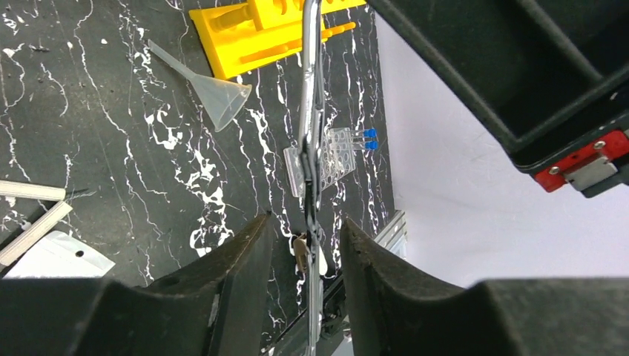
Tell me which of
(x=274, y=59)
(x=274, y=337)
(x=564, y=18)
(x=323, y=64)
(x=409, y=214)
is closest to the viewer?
(x=564, y=18)

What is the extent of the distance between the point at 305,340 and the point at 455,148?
503 mm

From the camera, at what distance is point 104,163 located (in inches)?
10.96

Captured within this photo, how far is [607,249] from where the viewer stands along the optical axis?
61.4cm

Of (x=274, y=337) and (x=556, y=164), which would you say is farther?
(x=274, y=337)

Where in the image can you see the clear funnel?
(223, 100)

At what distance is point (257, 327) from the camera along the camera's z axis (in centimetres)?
10.3

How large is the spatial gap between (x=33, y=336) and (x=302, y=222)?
0.48 metres

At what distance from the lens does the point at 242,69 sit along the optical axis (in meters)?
0.38

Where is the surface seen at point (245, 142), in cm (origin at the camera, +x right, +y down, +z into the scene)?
(-8.0, -4.9, 40.7)

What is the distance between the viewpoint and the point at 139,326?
0.127 ft

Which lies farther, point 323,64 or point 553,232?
point 553,232

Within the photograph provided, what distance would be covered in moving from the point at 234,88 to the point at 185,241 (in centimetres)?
17.4

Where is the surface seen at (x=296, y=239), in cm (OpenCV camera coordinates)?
(-1.9, 8.8, 49.0)

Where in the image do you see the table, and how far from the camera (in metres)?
(112, 133), 0.282 metres

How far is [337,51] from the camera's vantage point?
1.865ft

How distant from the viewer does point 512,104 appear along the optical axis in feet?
0.28

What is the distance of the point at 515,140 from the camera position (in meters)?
0.09

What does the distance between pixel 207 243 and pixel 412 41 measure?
33.6 cm
